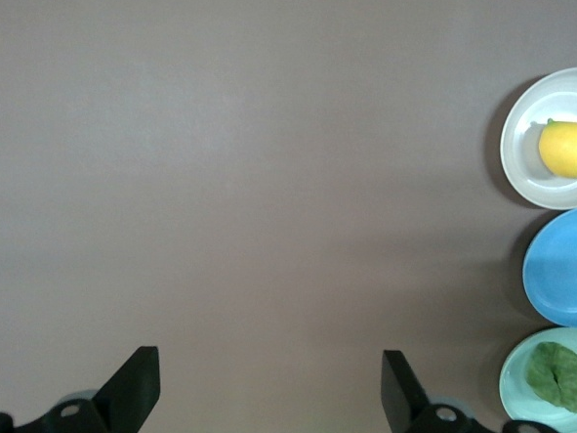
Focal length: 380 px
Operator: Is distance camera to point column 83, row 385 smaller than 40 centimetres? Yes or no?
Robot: no
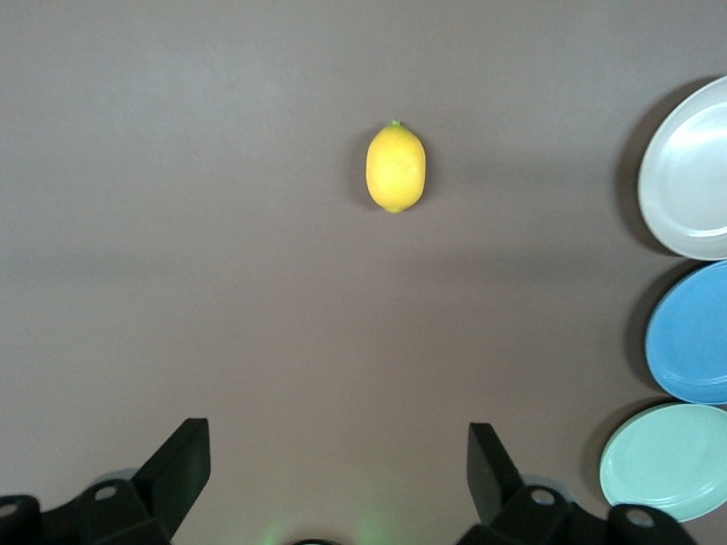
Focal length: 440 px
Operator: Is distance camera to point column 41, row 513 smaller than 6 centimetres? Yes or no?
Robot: no
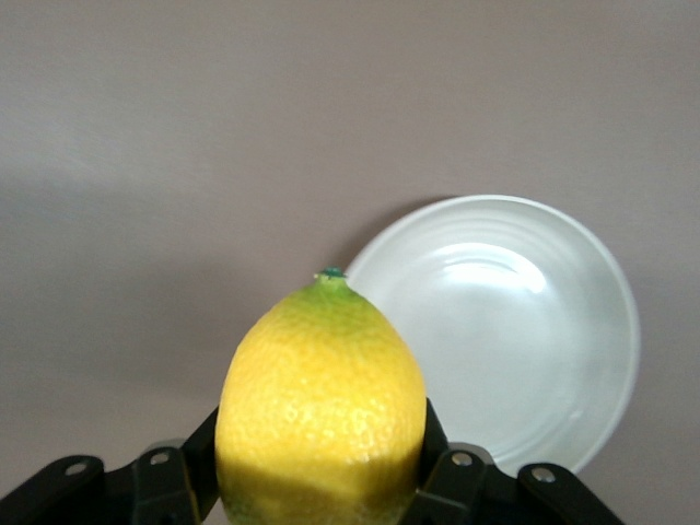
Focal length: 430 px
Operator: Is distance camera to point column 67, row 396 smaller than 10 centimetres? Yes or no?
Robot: no
